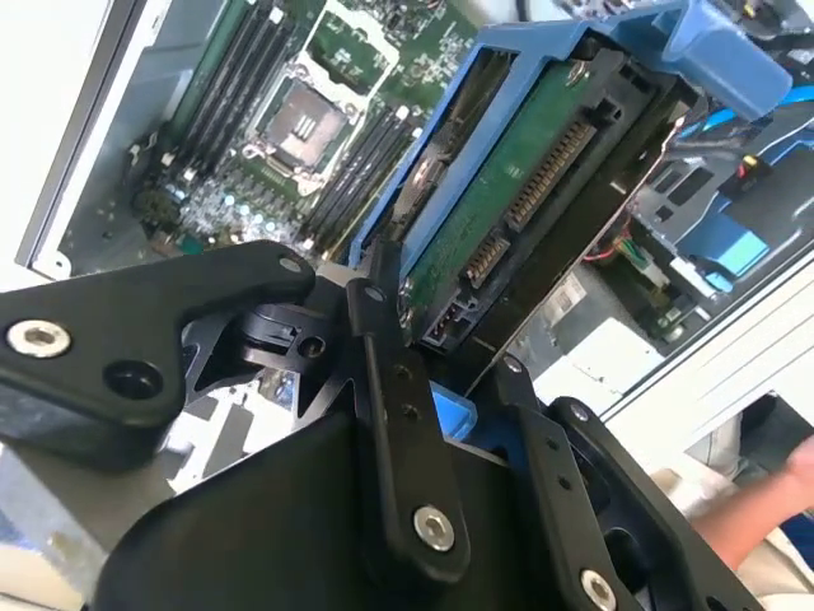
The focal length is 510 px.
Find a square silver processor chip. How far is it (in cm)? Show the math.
Pixel: (307, 124)
Endpoints: (278, 159), (324, 98)
Apparent size = sqrt((324 - 278)**2 + (159 - 98)**2) = 76 px
True size ~ 6.7 cm
Distance = focal length * true size / apparent size = 510 * 6.7 / 76 = 45.0 cm
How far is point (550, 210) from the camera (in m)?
0.110
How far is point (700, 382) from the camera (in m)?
0.617
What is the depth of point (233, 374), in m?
0.101
